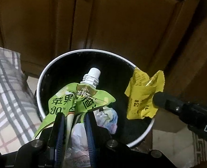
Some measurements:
Prompt: For this image, determine the depth of the green spouted juice pouch @ (80,99).
a) 14.9 cm b) 10.4 cm
Response: a

Prompt: How much is the distance from the yellow wrapper @ (141,94) to the green spouted juice pouch @ (80,99)?
a) 3.7 cm b) 5.3 cm c) 11.2 cm d) 7.7 cm
Response: d

Prompt: Please compare the yellow wrapper @ (141,94) and the surface at (135,17) and say which is nearer to the camera.
a) the yellow wrapper @ (141,94) b) the surface at (135,17)
Response: a

Prompt: In terms of distance from the camera, does the surface at (137,112) exceed the surface at (186,77)?
a) No b) Yes
Response: a

Prompt: the depth at the surface at (150,115)?
a) 5.7 cm b) 3.2 cm c) 10.3 cm d) 18.5 cm
Response: d

Prompt: Tell me the distance from the camera to the surface at (36,22).
a) 37.3 cm b) 108.7 cm c) 53.3 cm d) 76.1 cm
Response: c

